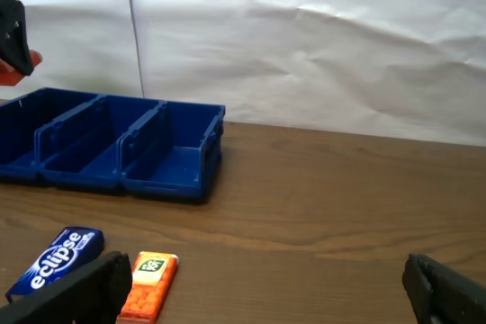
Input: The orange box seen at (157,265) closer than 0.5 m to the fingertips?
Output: yes
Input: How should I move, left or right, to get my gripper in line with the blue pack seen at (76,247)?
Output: left
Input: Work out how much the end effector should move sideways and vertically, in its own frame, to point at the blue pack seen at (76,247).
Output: left: 0.183 m, then down: 0.123 m
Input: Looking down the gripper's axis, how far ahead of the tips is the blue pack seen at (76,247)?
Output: around 0.127 m
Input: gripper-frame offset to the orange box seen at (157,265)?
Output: left: 0.108 m, then down: 0.138 m, then forward: 0.121 m
